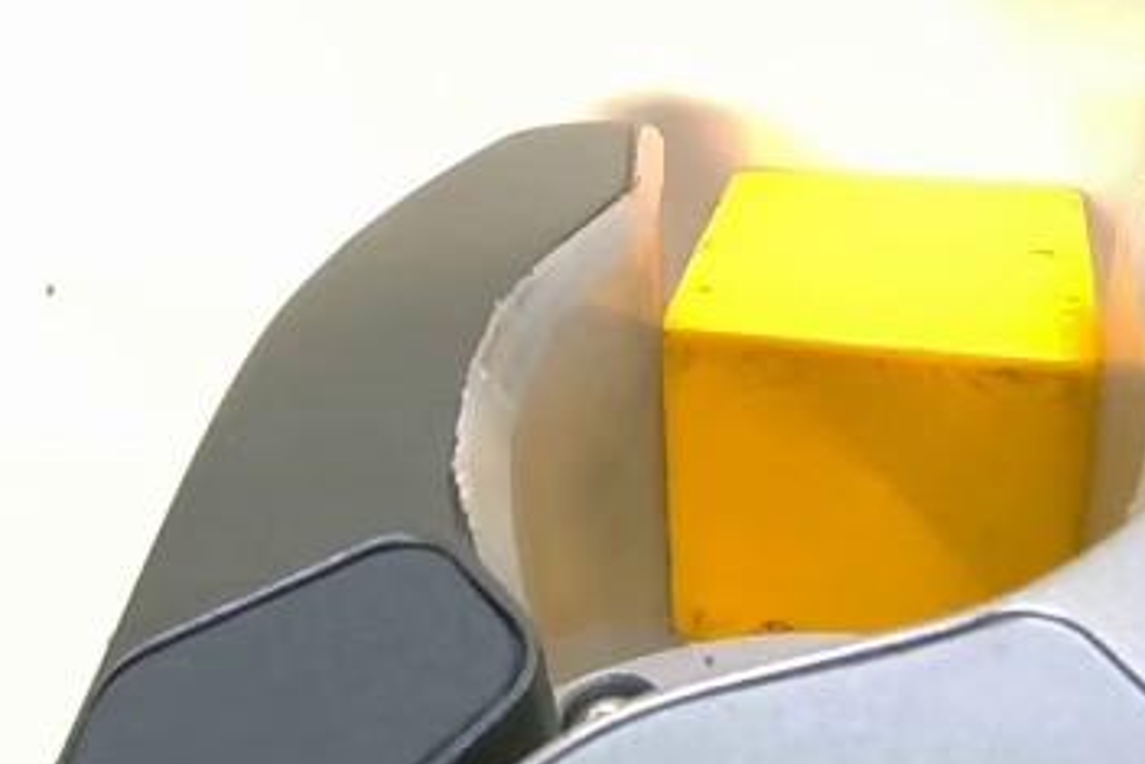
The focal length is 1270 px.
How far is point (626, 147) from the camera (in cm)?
11.1
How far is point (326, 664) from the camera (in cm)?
6.8
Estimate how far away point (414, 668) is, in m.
0.067
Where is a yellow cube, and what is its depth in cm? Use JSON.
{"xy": [876, 336], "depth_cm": 11.2}
